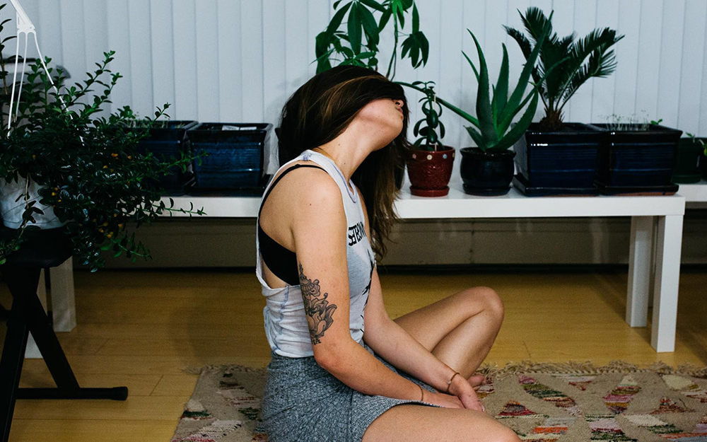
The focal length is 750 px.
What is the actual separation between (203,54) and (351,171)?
5.66ft

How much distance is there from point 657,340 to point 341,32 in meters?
1.45

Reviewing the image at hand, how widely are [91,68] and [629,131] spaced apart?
210 centimetres

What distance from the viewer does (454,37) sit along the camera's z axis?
3.09 meters

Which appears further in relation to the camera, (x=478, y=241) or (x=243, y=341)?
(x=478, y=241)

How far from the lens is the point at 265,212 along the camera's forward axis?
1.46m

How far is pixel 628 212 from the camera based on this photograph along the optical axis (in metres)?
2.46

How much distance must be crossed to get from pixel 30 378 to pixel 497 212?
5.10 ft

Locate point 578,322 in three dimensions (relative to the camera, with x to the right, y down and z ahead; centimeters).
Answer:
(81, 37, 271)

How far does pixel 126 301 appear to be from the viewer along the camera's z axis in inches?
116

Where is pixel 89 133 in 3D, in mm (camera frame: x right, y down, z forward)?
(-656, -218, 1860)

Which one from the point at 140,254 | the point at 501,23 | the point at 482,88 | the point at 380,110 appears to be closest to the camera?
the point at 380,110

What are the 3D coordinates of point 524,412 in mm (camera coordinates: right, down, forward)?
(467, 521, 2037)

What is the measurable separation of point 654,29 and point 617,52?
0.17 meters

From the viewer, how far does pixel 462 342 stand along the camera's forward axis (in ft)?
5.94

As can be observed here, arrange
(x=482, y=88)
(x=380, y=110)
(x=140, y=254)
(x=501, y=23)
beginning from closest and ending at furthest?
1. (x=380, y=110)
2. (x=140, y=254)
3. (x=482, y=88)
4. (x=501, y=23)

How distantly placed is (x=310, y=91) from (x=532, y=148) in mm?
1180

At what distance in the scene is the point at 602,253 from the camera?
3.31m

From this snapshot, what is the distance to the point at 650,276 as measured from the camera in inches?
120

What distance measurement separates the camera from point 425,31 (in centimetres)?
308

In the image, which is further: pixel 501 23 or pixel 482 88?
pixel 501 23

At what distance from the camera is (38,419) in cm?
203
